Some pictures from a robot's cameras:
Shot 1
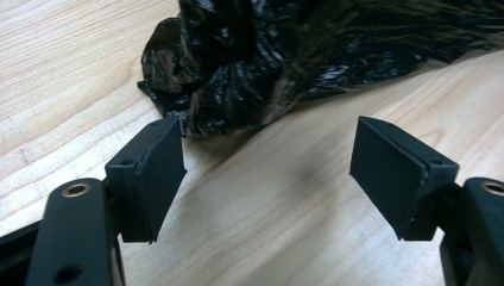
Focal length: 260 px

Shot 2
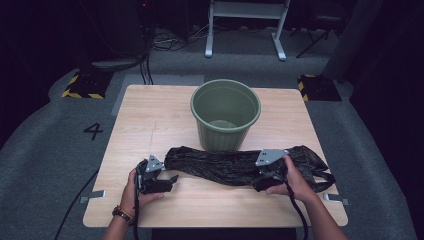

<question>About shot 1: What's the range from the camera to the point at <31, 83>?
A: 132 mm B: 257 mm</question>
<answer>A</answer>
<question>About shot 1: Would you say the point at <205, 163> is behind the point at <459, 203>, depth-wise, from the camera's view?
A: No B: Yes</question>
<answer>B</answer>
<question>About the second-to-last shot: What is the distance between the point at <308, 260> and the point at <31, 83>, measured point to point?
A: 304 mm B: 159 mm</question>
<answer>B</answer>
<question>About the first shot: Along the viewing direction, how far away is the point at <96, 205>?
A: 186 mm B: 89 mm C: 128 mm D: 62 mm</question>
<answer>D</answer>
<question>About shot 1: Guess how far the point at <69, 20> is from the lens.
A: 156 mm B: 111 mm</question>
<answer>A</answer>
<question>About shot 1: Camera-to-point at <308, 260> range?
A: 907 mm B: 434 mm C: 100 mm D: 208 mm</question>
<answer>C</answer>
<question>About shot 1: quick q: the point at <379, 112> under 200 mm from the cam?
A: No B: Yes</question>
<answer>B</answer>
